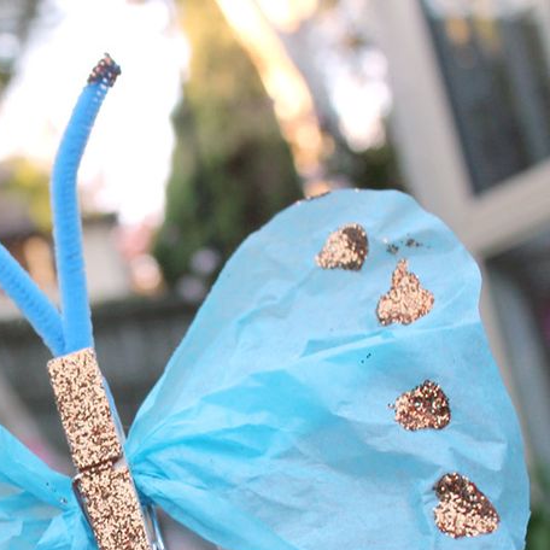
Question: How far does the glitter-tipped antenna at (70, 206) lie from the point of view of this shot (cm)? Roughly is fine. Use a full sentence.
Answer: The camera is separated from the glitter-tipped antenna at (70, 206) by 33 centimetres.

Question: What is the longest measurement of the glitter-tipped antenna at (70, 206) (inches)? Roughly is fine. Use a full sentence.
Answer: The maximum extent of the glitter-tipped antenna at (70, 206) is roughly 2 inches.

